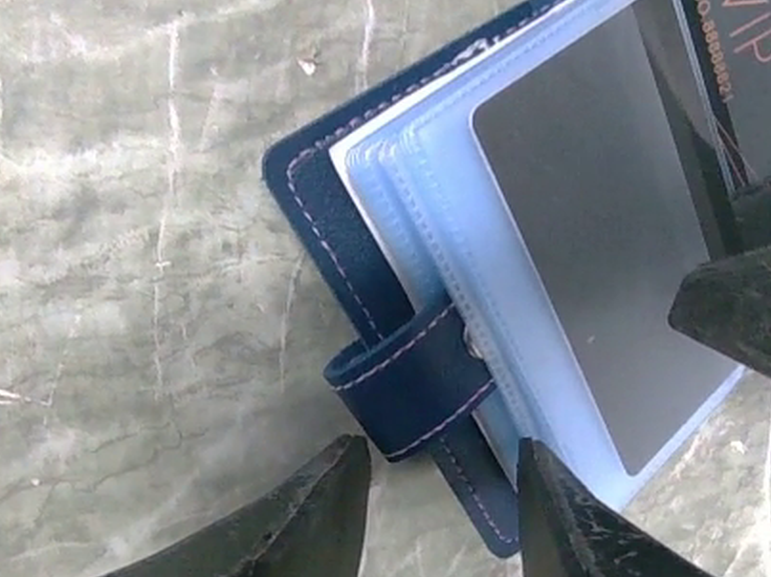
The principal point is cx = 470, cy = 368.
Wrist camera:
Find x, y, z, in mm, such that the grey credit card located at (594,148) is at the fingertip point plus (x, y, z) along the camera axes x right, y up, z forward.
(22, 60, -10)
